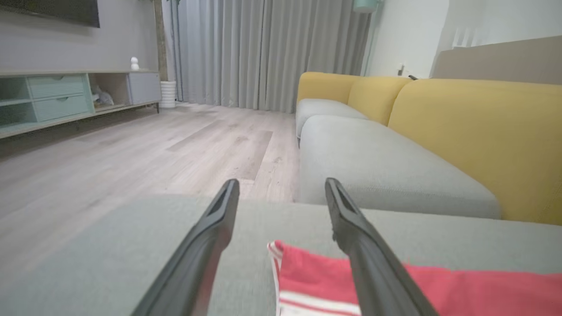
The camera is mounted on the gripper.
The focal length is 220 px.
line length the yellow backrest seen at 480,136 to the point at 280,42 (centimetres): 316
greater camera distance (the point at 368,32, the point at 381,144): point at 368,32
depth to the yellow backrest seen at 480,136 (centimetres): 77
